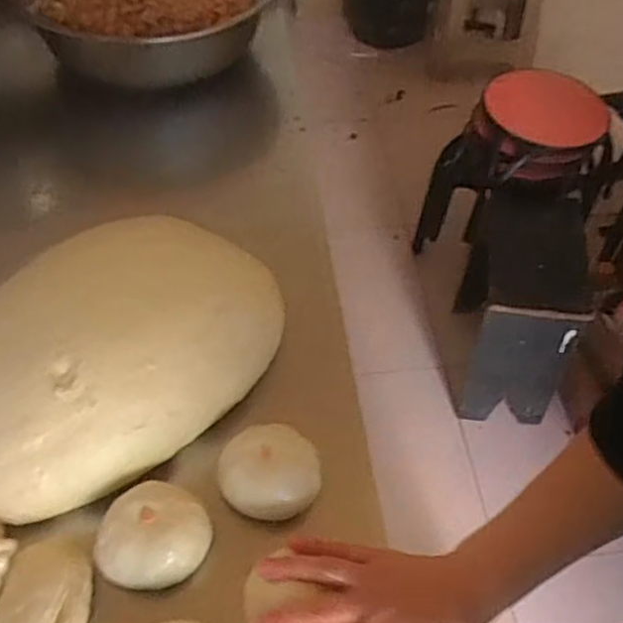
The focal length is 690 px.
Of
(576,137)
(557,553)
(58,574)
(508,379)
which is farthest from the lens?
(576,137)

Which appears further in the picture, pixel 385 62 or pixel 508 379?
pixel 385 62

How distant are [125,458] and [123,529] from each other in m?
0.058

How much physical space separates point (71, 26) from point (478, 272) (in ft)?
3.435

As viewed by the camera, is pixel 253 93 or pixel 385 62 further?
pixel 385 62

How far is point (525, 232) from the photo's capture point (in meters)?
1.604

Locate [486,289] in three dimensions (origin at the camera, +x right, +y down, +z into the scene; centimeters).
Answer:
(43.6, -5.4, 171.0)

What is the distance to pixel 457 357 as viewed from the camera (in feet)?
4.576

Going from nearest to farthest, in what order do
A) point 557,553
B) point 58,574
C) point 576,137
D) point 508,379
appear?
point 557,553, point 58,574, point 508,379, point 576,137

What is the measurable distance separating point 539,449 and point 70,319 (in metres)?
1.204

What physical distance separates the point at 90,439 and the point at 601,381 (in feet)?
3.950

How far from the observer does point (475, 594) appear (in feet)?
1.498

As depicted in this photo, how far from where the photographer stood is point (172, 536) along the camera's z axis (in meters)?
0.511

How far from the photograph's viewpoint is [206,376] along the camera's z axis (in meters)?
0.583

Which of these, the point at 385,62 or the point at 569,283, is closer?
the point at 569,283

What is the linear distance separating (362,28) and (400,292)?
1.221 m

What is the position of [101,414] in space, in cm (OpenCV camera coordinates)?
(-16.1, 8.0, 53.8)

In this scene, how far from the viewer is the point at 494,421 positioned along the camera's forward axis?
150.7 cm

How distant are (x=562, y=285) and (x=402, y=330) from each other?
415 millimetres

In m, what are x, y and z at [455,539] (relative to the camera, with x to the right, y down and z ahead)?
(0.312, 0.490, 1.434)

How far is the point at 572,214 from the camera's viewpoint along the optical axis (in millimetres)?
1548

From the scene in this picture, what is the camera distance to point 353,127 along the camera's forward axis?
2.036 meters

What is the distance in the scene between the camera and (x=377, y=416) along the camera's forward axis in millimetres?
1482
